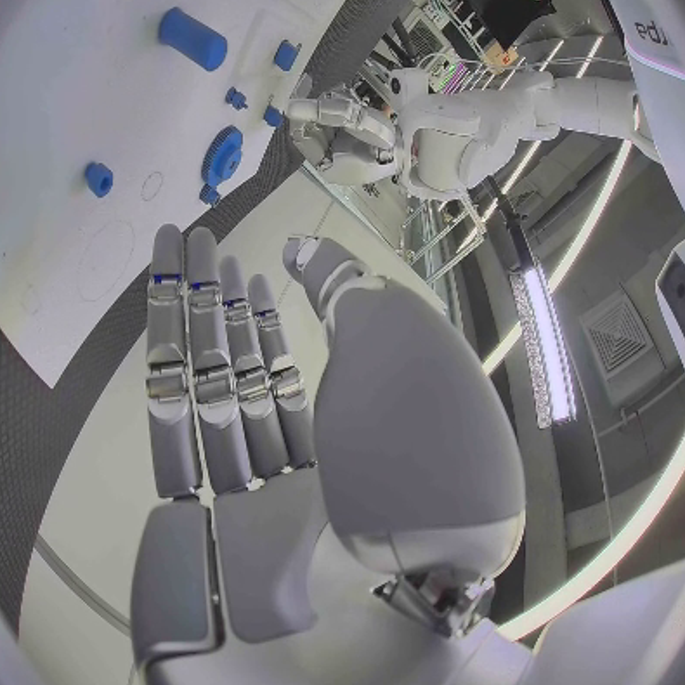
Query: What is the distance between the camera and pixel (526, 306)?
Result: The range from the camera to pixel (526, 306) is 567 millimeters.
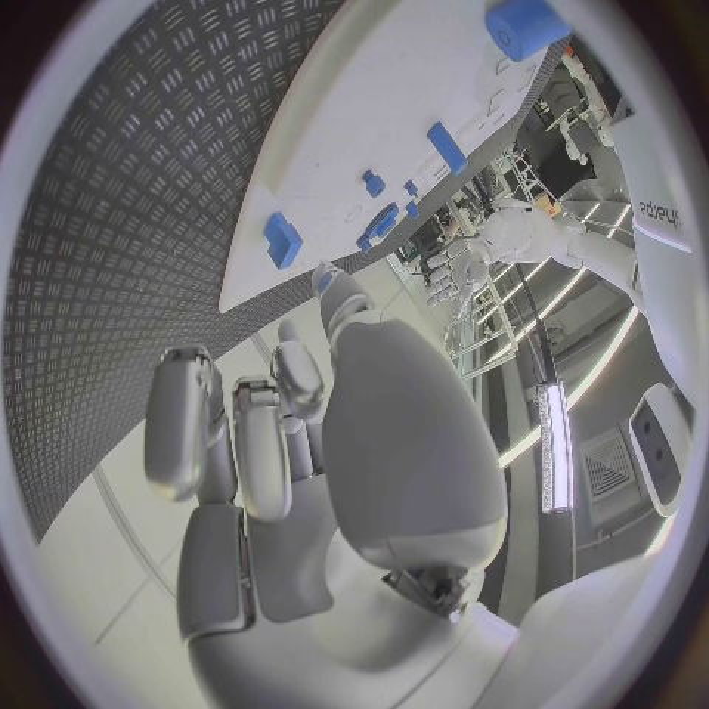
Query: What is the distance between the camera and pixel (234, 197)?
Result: The range from the camera to pixel (234, 197) is 86 millimeters.
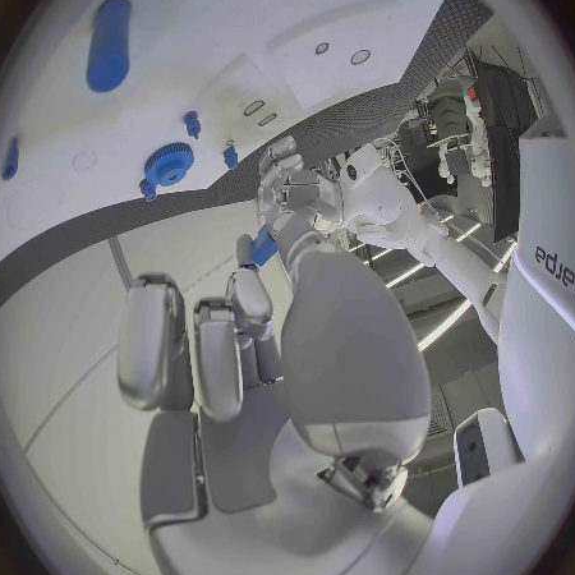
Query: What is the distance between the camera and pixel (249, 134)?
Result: The range from the camera to pixel (249, 134) is 207 millimeters.
